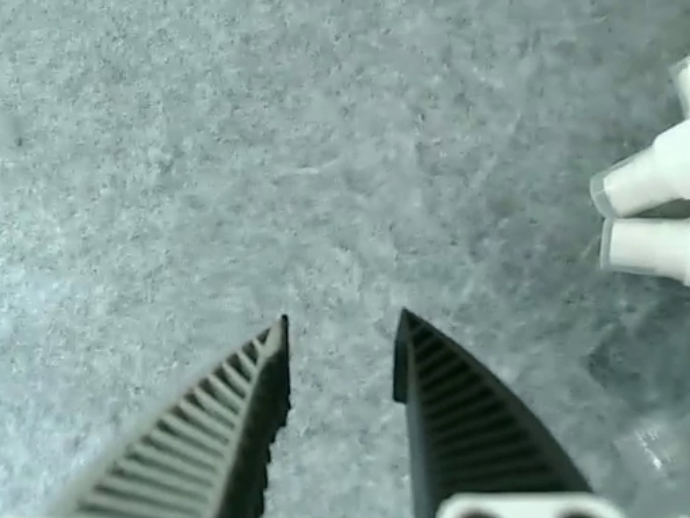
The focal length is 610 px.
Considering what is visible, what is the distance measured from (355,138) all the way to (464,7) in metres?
0.061

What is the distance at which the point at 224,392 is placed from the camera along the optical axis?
0.105 metres

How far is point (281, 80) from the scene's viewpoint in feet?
0.765

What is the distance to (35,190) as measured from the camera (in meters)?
0.255

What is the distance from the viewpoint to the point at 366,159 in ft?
0.726

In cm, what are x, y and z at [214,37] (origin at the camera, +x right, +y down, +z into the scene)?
(-5.2, -8.8, 24.3)

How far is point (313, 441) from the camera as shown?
21.3 cm

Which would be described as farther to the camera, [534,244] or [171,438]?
[534,244]

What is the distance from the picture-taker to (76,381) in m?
0.238

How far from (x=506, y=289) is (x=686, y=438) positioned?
68 mm

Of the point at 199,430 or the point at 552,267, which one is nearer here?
the point at 199,430

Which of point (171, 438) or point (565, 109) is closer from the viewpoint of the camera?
point (171, 438)

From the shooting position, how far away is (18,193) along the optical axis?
0.257 m

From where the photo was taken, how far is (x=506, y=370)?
20.0 centimetres

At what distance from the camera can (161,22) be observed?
0.821 feet

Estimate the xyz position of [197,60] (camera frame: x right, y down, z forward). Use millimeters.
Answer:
(-59, -79, 244)

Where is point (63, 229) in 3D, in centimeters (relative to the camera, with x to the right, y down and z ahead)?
(-11.4, -1.2, 24.9)

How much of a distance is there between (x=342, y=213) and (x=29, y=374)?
0.140m

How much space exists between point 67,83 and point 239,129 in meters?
0.084

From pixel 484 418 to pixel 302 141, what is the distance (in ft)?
0.502

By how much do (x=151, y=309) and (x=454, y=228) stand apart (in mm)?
118
